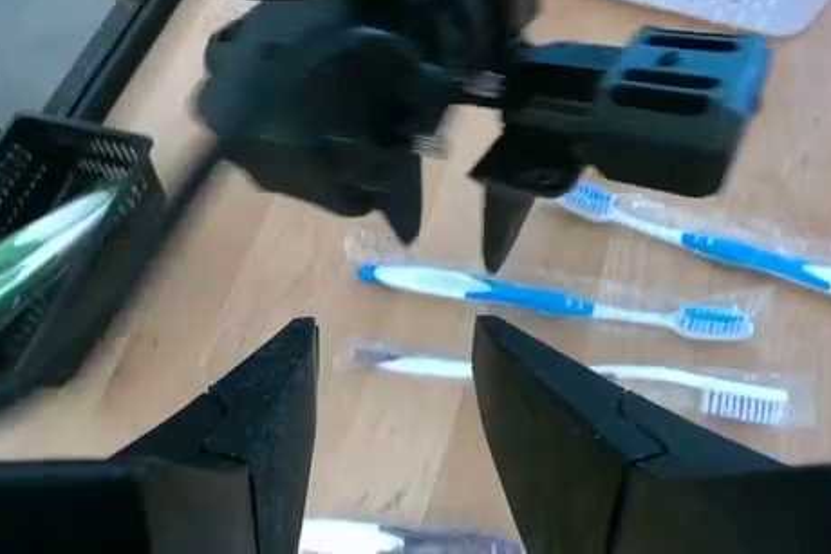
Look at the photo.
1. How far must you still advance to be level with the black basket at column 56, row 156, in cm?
28 cm forward.
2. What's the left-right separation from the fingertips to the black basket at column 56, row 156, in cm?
Something like 20 cm to the left.
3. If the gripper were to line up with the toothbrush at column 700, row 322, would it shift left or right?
The toothbrush at column 700, row 322? right.
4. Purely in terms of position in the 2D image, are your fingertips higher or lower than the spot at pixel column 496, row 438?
The fingertips are higher in the 2D image.
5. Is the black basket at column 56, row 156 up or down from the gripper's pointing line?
It's down in the gripper's frame.
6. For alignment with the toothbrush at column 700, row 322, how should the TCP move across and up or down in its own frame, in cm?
Go 16 cm to the right and 7 cm down.
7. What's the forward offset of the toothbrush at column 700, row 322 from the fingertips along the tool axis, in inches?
6 in from the fingertips.
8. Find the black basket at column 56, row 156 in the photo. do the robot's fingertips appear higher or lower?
In the photo, the robot's fingertips appear lower than the black basket at column 56, row 156.
